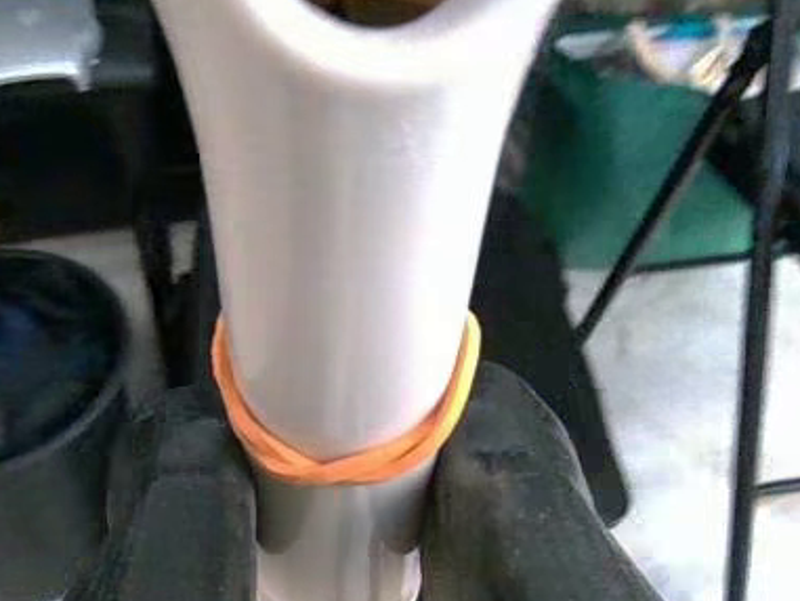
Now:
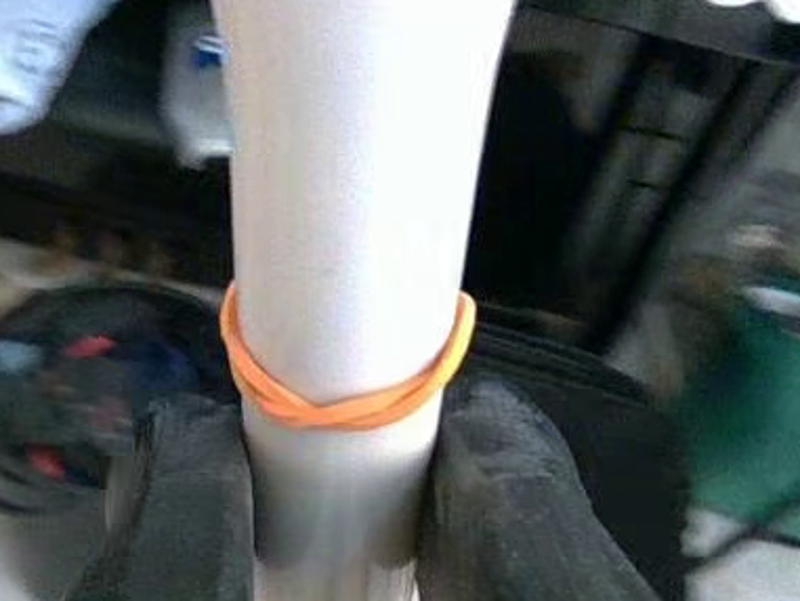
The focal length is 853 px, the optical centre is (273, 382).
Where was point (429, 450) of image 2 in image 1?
moved
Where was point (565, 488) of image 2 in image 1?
on the gripper
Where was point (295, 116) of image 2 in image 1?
moved
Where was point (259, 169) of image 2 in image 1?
moved
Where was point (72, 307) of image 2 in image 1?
out of view
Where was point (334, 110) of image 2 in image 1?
moved
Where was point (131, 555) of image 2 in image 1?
on the gripper
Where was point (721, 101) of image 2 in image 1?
out of view
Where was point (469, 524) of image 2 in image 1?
on the gripper
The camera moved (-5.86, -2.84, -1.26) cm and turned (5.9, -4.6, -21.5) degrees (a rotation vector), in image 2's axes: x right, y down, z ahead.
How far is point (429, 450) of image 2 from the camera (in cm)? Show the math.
Same point in image 1: it moved, so can't triangulate
Depth by eye: about 8.5 cm
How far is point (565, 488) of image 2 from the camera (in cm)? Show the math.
Same point in image 1: it moves with the camera, so can't triangulate
Depth by eye: about 7.5 cm
